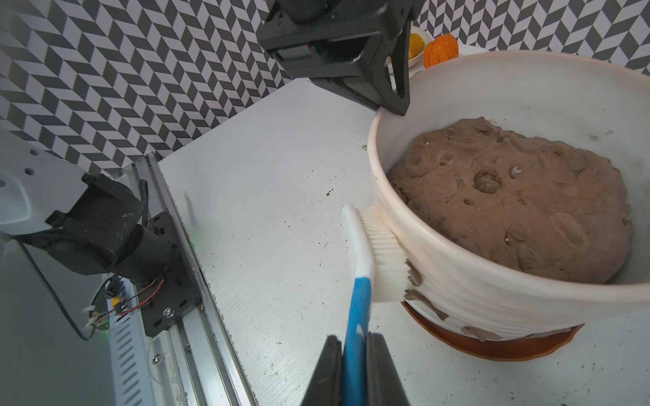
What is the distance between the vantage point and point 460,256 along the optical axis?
0.324 ft

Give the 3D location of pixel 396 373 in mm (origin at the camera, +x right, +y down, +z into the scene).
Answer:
(17, 47, 71)

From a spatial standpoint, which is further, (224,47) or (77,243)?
(224,47)

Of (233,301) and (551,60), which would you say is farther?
(233,301)

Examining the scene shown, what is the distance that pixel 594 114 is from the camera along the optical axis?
0.565ft

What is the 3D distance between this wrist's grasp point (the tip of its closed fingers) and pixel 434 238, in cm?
5.6

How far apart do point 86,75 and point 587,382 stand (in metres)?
0.770

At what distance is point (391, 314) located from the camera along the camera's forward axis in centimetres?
25.5

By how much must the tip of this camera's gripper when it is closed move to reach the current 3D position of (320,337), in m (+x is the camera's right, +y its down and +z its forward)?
(-0.027, 0.082, 0.160)

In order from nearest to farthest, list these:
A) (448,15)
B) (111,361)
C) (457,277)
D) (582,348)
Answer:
(457,277) < (582,348) < (111,361) < (448,15)

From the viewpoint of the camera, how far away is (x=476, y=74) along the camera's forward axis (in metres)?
0.213

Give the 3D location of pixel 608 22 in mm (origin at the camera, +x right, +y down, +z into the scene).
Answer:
(426, -283, 361)

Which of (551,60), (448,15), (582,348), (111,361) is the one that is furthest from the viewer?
(448,15)

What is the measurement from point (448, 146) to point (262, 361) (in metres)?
0.287

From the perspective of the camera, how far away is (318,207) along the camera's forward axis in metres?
0.348

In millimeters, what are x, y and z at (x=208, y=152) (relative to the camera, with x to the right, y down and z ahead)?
(-270, -112, 465)

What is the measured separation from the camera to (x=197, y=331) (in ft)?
0.918

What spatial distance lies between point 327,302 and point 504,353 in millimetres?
180

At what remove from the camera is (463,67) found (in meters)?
0.211

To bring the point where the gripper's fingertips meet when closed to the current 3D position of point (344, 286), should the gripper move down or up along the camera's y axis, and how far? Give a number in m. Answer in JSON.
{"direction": "down", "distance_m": 0.035}

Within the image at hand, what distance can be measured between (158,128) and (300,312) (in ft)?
1.622

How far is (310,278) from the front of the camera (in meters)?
0.292

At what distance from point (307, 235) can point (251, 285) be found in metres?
0.096

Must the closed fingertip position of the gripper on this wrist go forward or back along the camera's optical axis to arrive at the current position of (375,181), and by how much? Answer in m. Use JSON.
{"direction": "forward", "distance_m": 0.041}

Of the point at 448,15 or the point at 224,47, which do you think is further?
the point at 448,15

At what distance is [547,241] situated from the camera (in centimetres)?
15.1

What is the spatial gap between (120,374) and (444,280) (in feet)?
1.233
